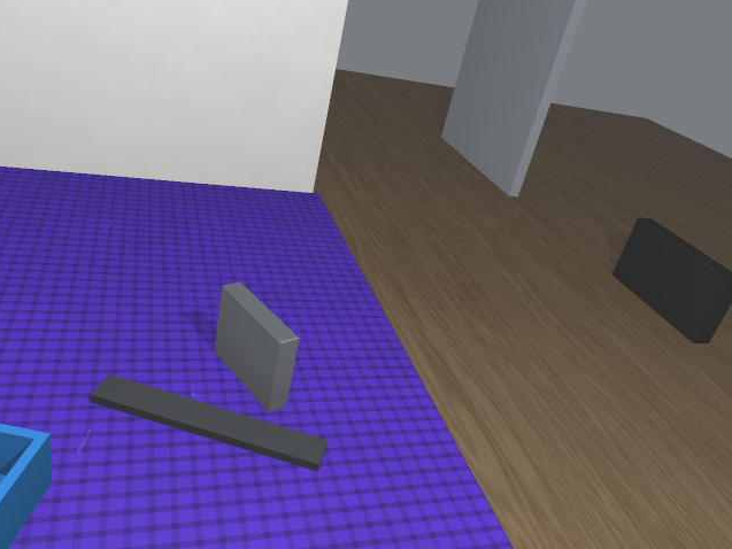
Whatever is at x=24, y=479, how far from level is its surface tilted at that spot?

~89°.

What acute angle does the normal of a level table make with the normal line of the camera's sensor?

~62°.

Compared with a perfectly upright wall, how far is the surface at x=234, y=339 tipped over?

~0°.

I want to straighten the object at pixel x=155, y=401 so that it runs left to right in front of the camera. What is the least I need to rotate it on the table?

~11°.

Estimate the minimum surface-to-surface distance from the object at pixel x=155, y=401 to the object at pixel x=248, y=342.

~1.8 cm.

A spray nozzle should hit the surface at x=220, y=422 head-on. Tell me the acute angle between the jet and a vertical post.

~0°.

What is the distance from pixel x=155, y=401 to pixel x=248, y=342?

~8.6 cm.

